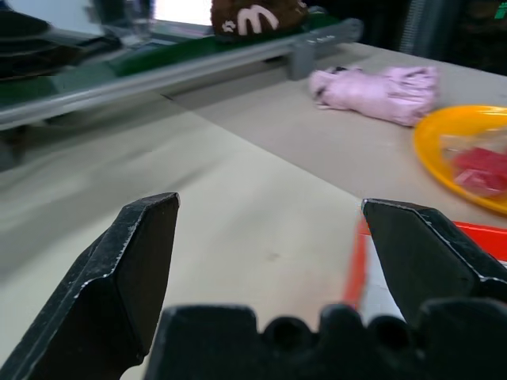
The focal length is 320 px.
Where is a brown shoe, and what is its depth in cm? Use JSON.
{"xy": [238, 20], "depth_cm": 46.1}
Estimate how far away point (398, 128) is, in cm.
39.8
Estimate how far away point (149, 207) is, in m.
0.079
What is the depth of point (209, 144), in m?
0.384
